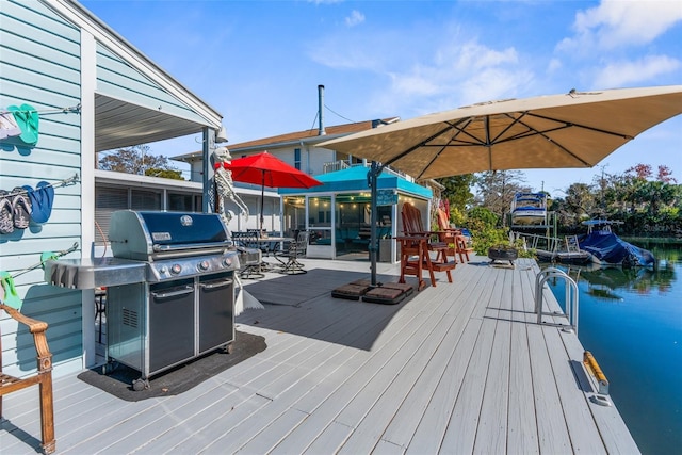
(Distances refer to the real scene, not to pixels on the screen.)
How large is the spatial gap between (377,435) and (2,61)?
333 cm

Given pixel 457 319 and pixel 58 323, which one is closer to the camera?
pixel 58 323

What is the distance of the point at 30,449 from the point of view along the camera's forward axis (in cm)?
155

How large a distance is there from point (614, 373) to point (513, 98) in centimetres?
390

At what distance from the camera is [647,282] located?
11.4 m

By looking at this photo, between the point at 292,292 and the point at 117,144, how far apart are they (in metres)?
3.57

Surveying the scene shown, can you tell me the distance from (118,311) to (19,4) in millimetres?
2238

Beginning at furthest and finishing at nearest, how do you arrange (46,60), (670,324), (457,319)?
(670,324) → (457,319) → (46,60)

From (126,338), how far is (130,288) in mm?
367

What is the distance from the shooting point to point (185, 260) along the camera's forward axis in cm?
225

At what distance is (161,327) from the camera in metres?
2.16

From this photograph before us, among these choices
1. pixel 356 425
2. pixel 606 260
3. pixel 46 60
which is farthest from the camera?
pixel 606 260

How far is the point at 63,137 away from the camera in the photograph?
7.69ft

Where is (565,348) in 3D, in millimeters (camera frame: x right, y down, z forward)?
(2108, 1142, 2869)

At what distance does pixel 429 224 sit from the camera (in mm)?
12773

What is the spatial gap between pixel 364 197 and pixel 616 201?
30750 millimetres

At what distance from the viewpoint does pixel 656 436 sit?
2775 millimetres

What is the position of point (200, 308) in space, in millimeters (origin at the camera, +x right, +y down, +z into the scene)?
(-1106, 639, 2410)

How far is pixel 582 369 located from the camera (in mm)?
2449

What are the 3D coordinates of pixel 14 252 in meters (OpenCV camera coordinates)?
(-2.26, 0.17, 2.11)

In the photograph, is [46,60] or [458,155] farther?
[458,155]

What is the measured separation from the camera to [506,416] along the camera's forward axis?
6.05 feet

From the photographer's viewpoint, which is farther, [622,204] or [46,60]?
[622,204]
